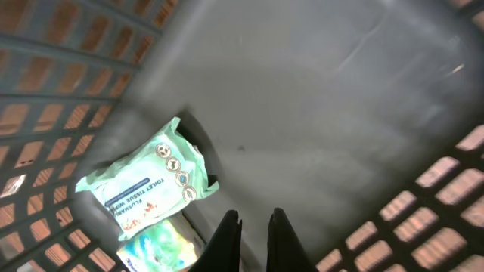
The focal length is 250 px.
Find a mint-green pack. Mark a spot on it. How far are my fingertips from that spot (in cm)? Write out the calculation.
Where the fingertips would meet: at (240, 223), depth ≈ 9.5 cm
Mint-green pack: at (148, 185), depth ≈ 22.1 cm
Forward = object depth - fingertip depth = 22.1 - 9.5 = 12.6 cm
Right of the fingertips ≈ -8.4 cm
Down from the fingertips ≈ 1.0 cm
Straight-line distance = √(forward² + right² + down²) = √(12.6² + (-8.4)² + 1.0²) = 15.2 cm
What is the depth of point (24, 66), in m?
0.137
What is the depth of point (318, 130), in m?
0.210
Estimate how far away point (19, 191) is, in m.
0.203
